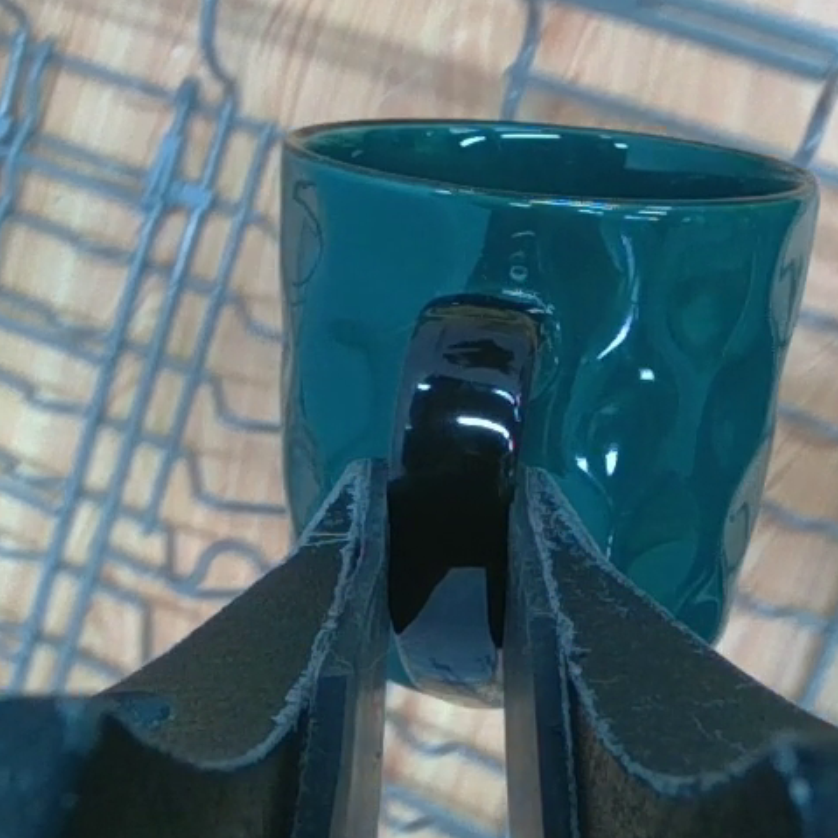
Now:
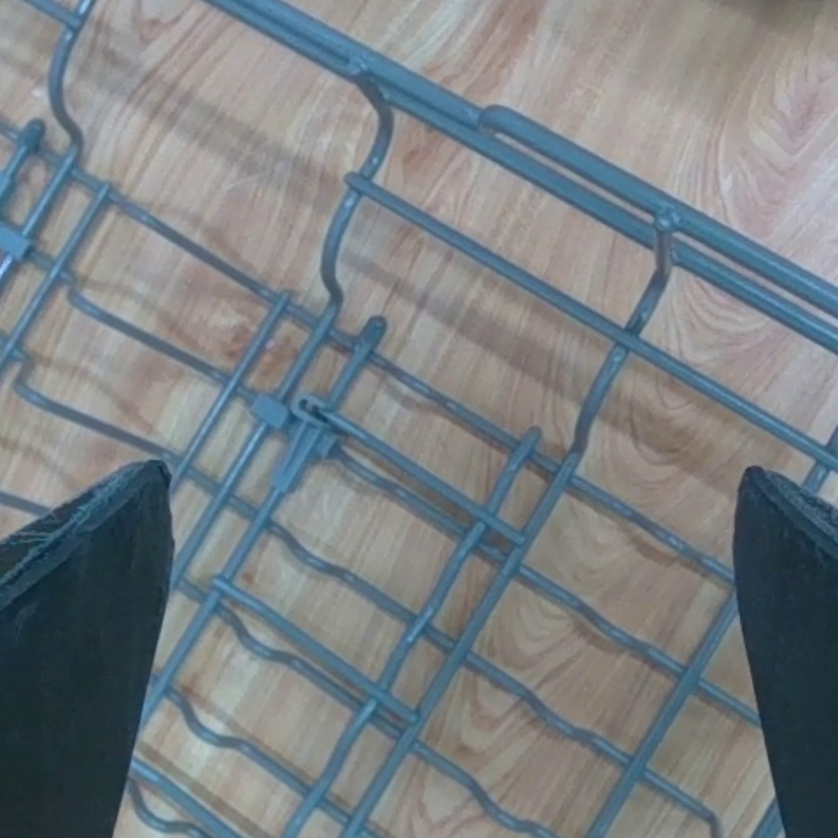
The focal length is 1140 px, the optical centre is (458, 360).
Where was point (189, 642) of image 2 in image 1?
hidden
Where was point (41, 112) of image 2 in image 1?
[189, 70]
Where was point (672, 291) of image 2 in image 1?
[836, 113]
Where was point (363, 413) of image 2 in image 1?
hidden
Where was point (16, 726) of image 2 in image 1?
on the gripper
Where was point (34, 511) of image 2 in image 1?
[281, 432]
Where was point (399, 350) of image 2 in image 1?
hidden
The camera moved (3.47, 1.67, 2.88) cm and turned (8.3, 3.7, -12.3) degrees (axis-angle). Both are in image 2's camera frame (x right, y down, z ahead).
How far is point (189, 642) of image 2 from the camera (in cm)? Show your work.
In image 1: hidden, so can't triangulate
Depth by eye ~ 33.2 cm
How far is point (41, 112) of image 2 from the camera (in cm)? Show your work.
In image 1: (189, 70)
Lens distortion: small
Corrected for the turn = (189, 70) rotated by (-8.3, -3.7, 12.3) degrees = (170, 179)
Shift in x = 170 - 41 = 129 px
Pixels from centre = 170 - 458 = -288 px
Depth = (focal length * move right - pixels from centre * move ahead) / shift = (1140 * 3.47 - (-288) * 2.88) / 129 = (3955.8 - (-829.44)) / 129 = 4785.24 / 129 = 37.1 cm
